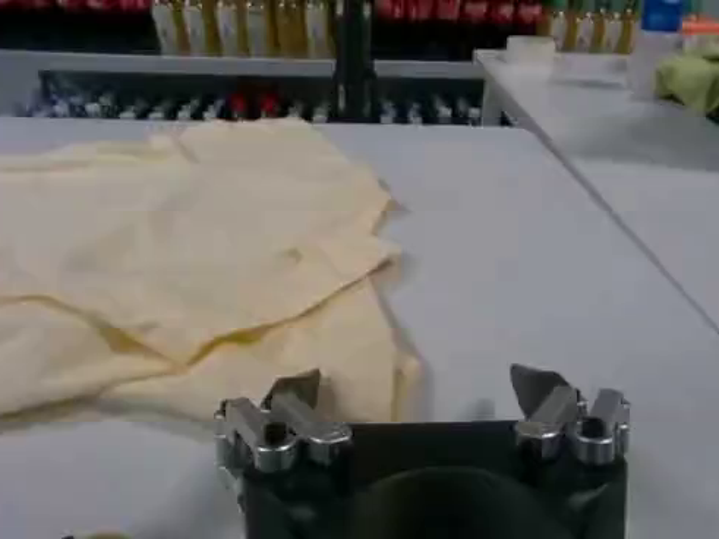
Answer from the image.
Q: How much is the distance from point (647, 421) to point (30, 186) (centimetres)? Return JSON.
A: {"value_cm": 49.3}
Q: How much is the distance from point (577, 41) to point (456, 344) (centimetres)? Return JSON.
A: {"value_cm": 128.9}
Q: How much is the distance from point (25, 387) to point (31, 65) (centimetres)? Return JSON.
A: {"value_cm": 134.0}
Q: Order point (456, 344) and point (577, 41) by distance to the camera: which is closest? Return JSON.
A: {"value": "point (456, 344)"}
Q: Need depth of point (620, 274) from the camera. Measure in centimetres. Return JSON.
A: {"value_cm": 32.0}
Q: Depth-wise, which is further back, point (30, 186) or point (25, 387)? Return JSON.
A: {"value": "point (30, 186)"}
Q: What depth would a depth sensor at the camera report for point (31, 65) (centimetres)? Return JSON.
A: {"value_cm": 126.9}
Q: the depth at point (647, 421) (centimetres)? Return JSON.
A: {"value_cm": 21.6}
